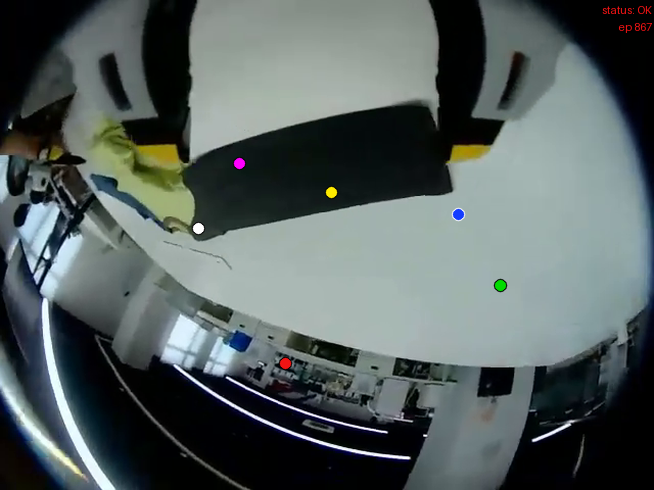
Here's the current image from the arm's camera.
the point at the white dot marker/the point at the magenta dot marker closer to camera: point at the magenta dot marker
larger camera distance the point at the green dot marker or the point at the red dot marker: point at the red dot marker
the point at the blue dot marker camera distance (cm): 18.6
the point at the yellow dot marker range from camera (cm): 22.1
